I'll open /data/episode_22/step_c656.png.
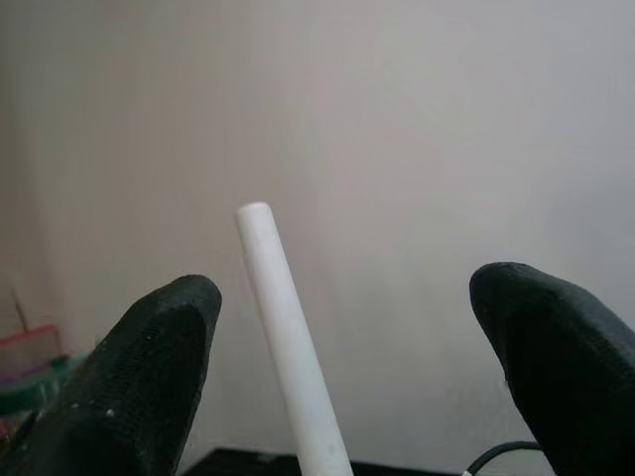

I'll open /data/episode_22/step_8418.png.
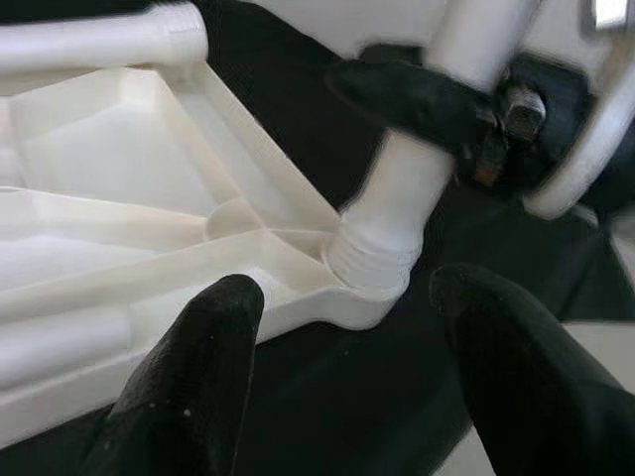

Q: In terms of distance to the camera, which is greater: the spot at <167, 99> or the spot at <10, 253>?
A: the spot at <167, 99>
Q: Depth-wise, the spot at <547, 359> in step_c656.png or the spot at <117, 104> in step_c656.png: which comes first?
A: the spot at <547, 359> in step_c656.png
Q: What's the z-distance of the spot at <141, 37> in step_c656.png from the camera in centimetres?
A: roughly 77.7 centimetres
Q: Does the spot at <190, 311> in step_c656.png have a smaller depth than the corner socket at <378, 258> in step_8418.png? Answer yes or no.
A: yes
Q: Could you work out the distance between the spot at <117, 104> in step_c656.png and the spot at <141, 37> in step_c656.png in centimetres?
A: roughly 13.7 centimetres
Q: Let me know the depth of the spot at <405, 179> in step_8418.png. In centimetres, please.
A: roughly 20.8 centimetres
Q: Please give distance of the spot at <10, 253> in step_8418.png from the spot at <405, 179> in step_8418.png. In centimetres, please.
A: roughly 21.2 centimetres
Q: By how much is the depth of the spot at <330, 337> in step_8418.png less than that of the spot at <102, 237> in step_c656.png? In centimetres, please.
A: 55.3 centimetres
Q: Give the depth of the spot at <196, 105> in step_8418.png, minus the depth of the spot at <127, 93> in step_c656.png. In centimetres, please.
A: -40.9 centimetres
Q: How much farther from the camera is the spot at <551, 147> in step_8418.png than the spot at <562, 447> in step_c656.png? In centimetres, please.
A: 8.5 centimetres
